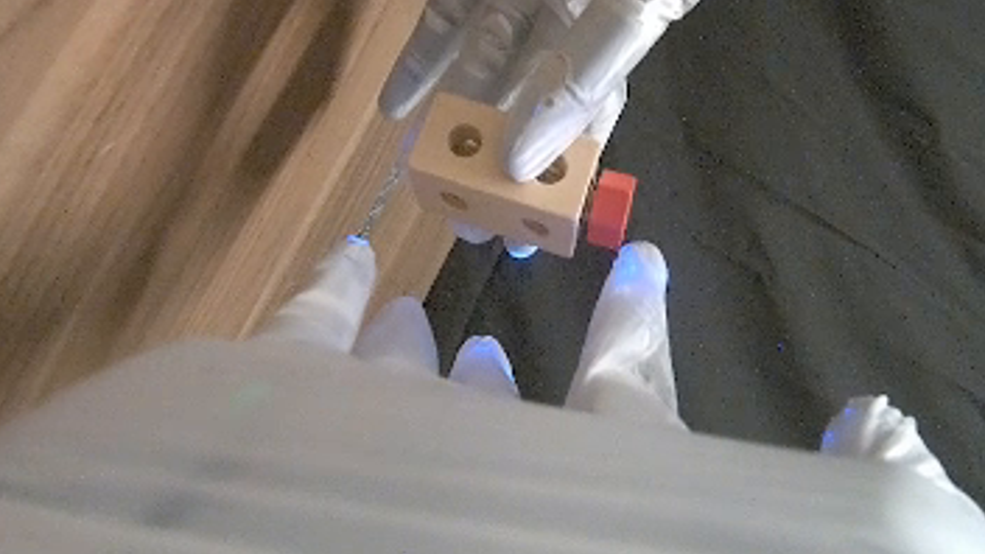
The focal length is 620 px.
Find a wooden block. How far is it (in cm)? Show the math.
Position in the image: (488, 169)
Opposite edges: (412, 150), (583, 202)
Apparent size = √((583 - 412)² + (202 - 150)²) = 179 px
Actual size ≈ 5.4 cm
Distance from the camera = focal length · actual size / apparent size = 620 · 5.4 / 179 = 18.7 cm
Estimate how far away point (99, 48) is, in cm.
17.9
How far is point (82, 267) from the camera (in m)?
0.210
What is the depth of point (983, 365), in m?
0.717
